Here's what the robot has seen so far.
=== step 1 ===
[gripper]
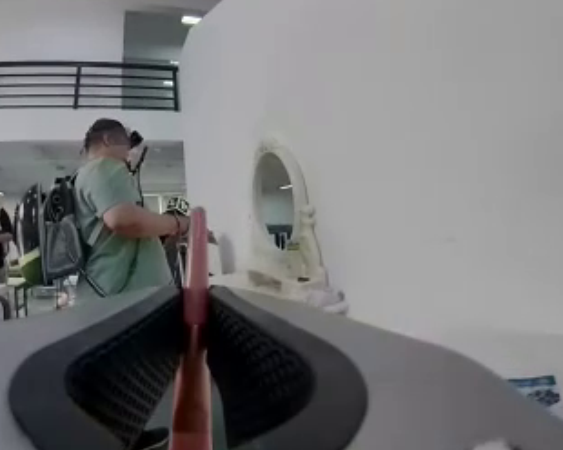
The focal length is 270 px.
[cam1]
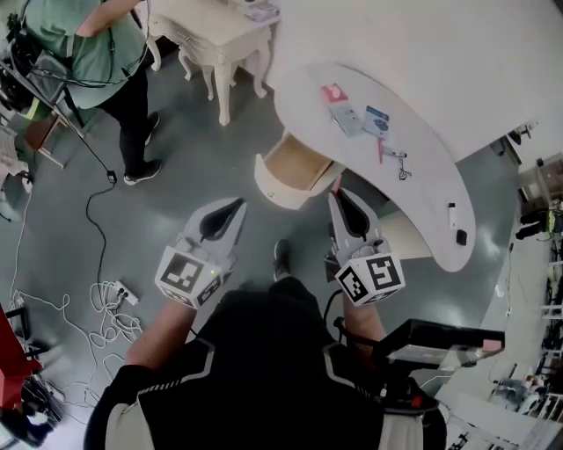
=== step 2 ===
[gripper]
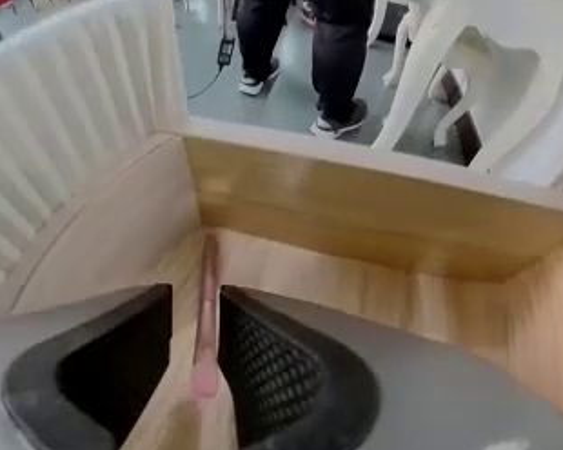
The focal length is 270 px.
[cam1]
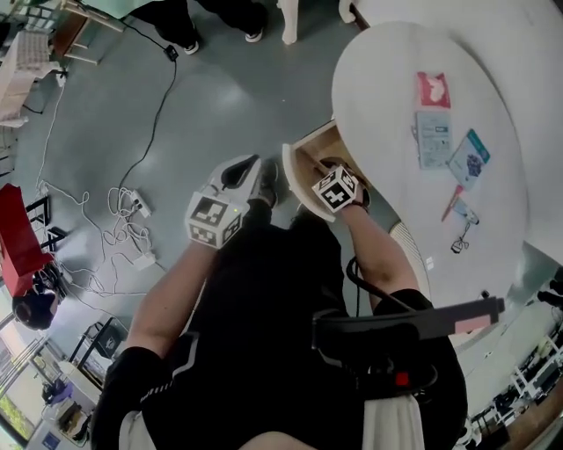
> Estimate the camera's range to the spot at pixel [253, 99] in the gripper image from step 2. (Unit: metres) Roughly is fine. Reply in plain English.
That's 1.1 m.
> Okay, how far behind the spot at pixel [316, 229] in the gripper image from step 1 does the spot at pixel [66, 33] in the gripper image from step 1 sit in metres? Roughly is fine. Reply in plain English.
The gap is 1.3 m.
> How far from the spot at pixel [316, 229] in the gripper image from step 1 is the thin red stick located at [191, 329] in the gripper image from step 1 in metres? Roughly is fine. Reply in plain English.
1.3 m
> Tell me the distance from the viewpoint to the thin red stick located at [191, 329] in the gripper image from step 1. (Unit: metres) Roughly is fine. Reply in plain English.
That's 0.1 m.
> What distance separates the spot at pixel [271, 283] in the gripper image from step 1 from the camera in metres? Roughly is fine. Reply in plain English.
1.5 m.
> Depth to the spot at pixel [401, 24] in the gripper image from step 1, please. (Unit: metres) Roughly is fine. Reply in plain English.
Roughly 0.8 m.
